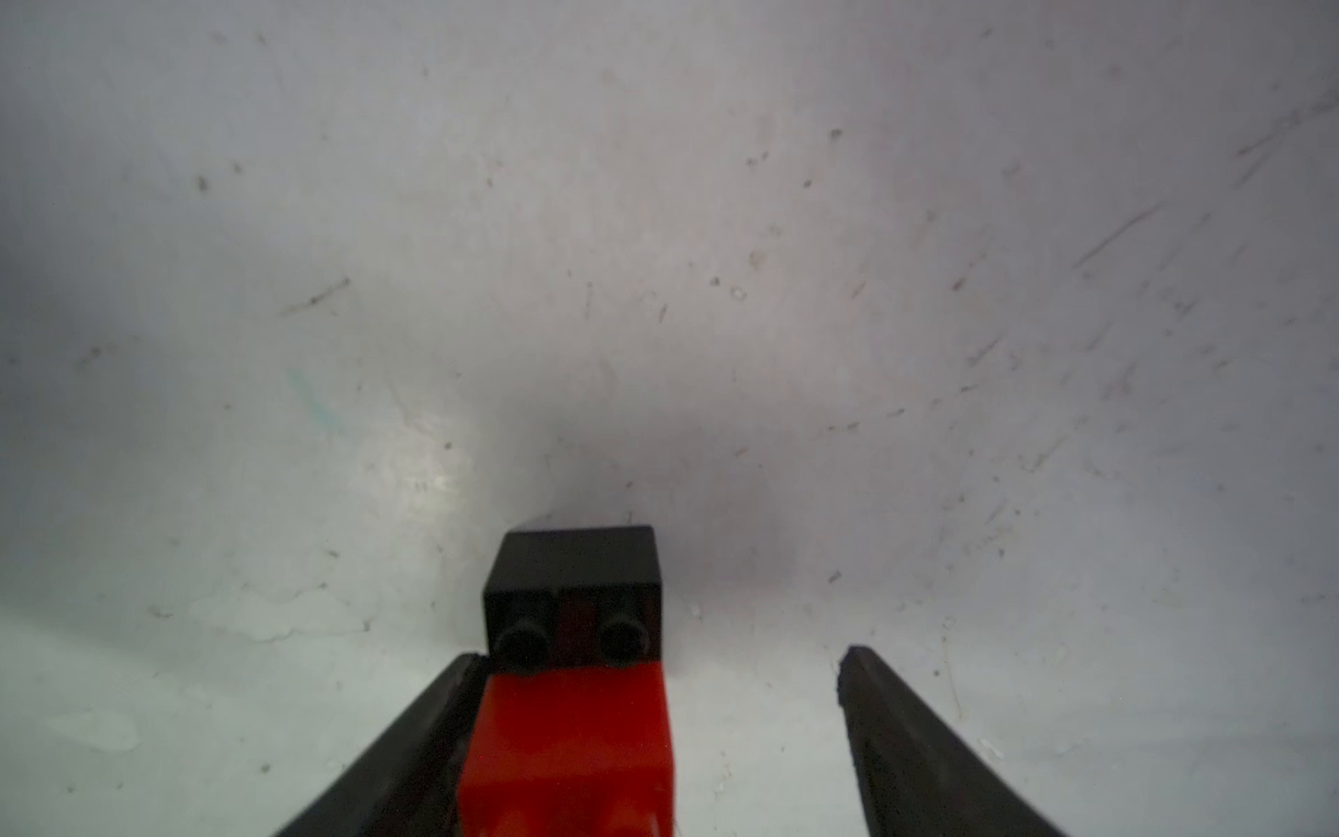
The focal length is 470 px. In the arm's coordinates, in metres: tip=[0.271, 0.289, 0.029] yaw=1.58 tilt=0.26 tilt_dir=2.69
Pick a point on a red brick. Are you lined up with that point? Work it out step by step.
Red brick: at (572, 747)
Spot straight below the gripper: (663, 677)
Gap right in the image ≈ -0.016 m
Gap up in the image ≈ 0.007 m (as if seen from straight overhead; perspective puts the point's pixel below the landing spot)
Image right, in the arm's axes = (cos(yaw), sin(yaw)) = (cos(1.58), sin(1.58)) = (-0.009, 1.000)
Image up, in the arm's axes = (-sin(yaw), cos(yaw)) = (-1.000, -0.009)
Move = gap right × image right + gap up × image up = -0.016 × (-0.009, 1.000) + 0.007 × (-1.000, -0.009) = (-0.007, -0.016) m
New position = tip + move = (0.271, 0.289) + (-0.007, -0.016) = (0.264, 0.273) m
Length of the move = √((-0.007)² + (-0.016)²) = 0.017 m
Lined up (within 0.02 m)? 0.017 < 0.02, so yes
